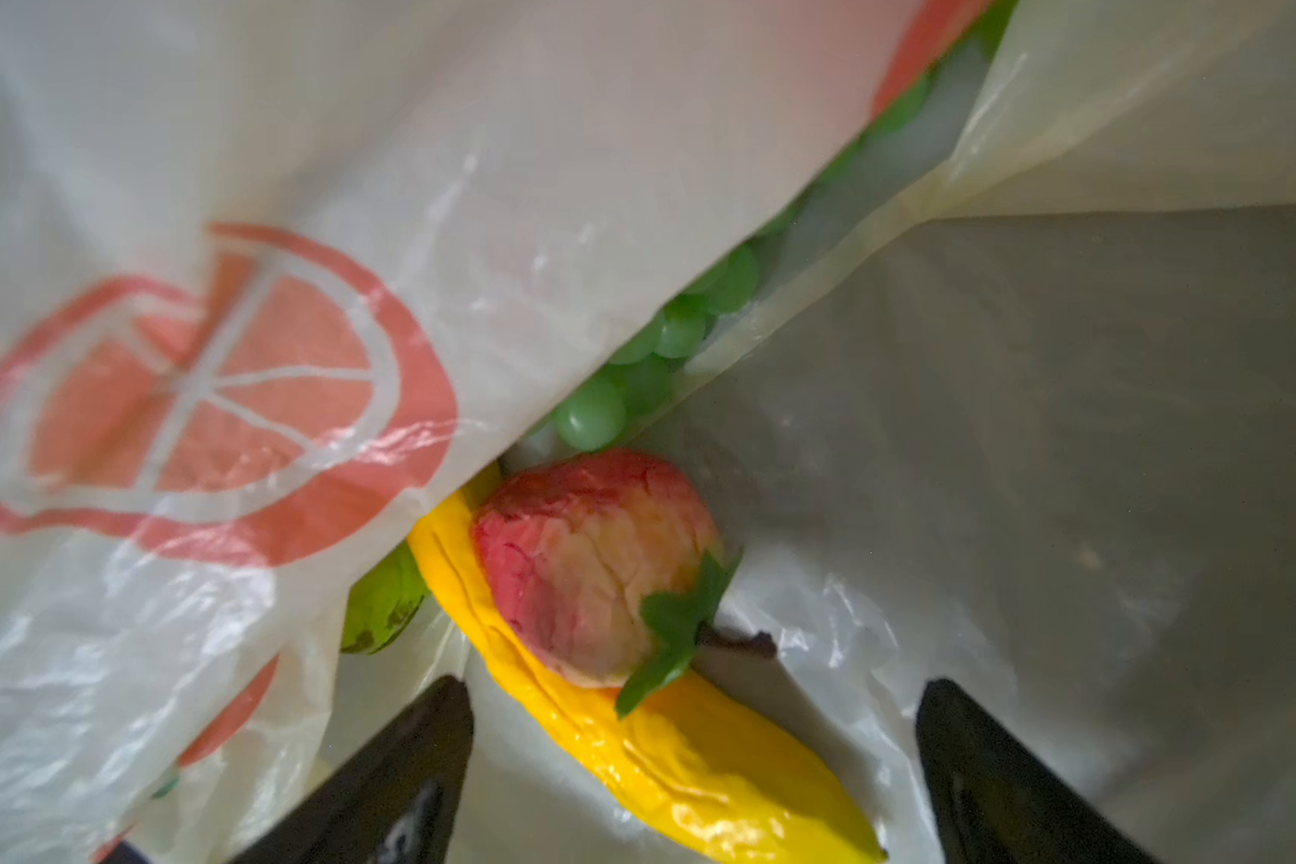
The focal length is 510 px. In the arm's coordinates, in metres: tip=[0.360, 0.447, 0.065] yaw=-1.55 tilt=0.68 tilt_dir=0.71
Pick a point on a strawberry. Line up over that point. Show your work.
Strawberry: at (582, 561)
Spot straight below the gripper: (773, 615)
Gap right in the picture ≈ -0.027 m
Gap up in the picture ≈ 0.021 m
Picture right, in the arm's axes = (cos(yaw), sin(yaw)) = (cos(-1.55), sin(-1.55)) = (0.021, -1.000)
Picture up, in the arm's axes = (-sin(yaw), cos(yaw)) = (1.000, 0.021)
Move = gap right × picture right + gap up × picture up = -0.027 × (0.021, -1.000) + 0.021 × (1.000, 0.021) = (0.020, 0.027) m
Target = tip + move = (0.360, 0.447) + (0.020, 0.027) = (0.380, 0.474) m
Length of the move = √(0.020² + 0.027²) = 0.034 m
Lined up before the move (within 0.02 m)? 0.034 ≥ 0.02, so no
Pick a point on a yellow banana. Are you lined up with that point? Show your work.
Yellow banana: at (692, 749)
Spot straight below the gripper: (773, 615)
Gap right in the picture ≈ -0.012 m
Gap up in the picture ≈ -0.024 m
Picture right, in the arm's axes = (cos(yaw), sin(yaw)) = (cos(-1.55), sin(-1.55)) = (0.021, -1.000)
Picture up, in the arm's axes = (-sin(yaw), cos(yaw)) = (1.000, 0.021)
Move = gap right × picture right + gap up × picture up = -0.012 × (0.021, -1.000) + (-0.024) × (1.000, 0.021) = (-0.024, 0.011) m
Target = tip + move = (0.360, 0.447) + (-0.024, 0.011) = (0.336, 0.458) m
Length of the move = √((-0.024)² + 0.011²) = 0.026 m
Lined up (within 0.02 m)? 0.026 ≥ 0.02, so no
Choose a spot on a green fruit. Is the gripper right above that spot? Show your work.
Green fruit: at (385, 599)
Spot straight below the gripper: (773, 615)
Gap right in the picture ≈ -0.117 m
Gap up in the picture ≈ -0.004 m
Picture right, in the arm's axes = (cos(yaw), sin(yaw)) = (cos(-1.55), sin(-1.55)) = (0.021, -1.000)
Picture up, in the arm's axes = (-sin(yaw), cos(yaw)) = (1.000, 0.021)
Move = gap right × picture right + gap up × picture up = -0.117 × (0.021, -1.000) + (-0.004) × (1.000, 0.021) = (-0.006, 0.117) m
Target = tip + move = (0.360, 0.447) + (-0.006, 0.117) = (0.354, 0.564) m
Length of the move = √((-0.006)² + 0.117²) = 0.117 m
Lined up (within 0.02 m)? 0.117 ≥ 0.02, so no
